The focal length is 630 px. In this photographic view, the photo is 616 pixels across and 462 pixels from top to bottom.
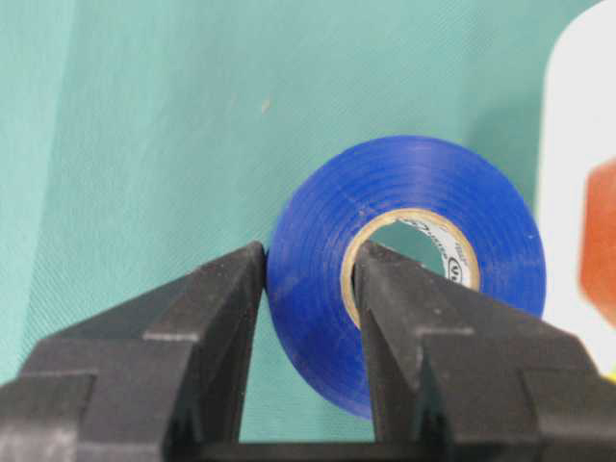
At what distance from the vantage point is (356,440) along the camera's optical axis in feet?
0.70

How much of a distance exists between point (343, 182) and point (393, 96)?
89 mm

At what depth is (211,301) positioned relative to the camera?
0.353 feet

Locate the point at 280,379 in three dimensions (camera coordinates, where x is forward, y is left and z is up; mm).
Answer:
(210, 8, -47)

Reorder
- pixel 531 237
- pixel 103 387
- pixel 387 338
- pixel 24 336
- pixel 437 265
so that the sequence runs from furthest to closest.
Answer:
pixel 437 265 > pixel 24 336 > pixel 531 237 > pixel 387 338 > pixel 103 387

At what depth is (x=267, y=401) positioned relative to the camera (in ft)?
0.68

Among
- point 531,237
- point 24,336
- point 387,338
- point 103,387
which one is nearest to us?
point 103,387

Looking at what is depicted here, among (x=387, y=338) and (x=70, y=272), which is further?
(x=70, y=272)

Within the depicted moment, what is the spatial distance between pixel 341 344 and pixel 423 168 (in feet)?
0.15

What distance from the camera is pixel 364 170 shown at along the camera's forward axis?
148 mm

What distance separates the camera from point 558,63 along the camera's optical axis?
0.637ft

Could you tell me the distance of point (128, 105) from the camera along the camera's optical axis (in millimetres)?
207

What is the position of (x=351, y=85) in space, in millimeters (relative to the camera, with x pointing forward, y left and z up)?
(222, -17, 55)

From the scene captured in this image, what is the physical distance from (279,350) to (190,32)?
0.11m

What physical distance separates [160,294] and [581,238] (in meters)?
0.16

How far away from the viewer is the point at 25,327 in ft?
0.64

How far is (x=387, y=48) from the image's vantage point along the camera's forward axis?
226 mm

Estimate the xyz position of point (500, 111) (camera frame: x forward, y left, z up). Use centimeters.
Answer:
(23.3, -7.3, 4.8)

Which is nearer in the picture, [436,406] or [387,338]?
[436,406]

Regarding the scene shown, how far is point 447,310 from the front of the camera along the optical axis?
0.10m

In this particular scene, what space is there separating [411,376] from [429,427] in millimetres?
10

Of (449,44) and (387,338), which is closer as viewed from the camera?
(387,338)
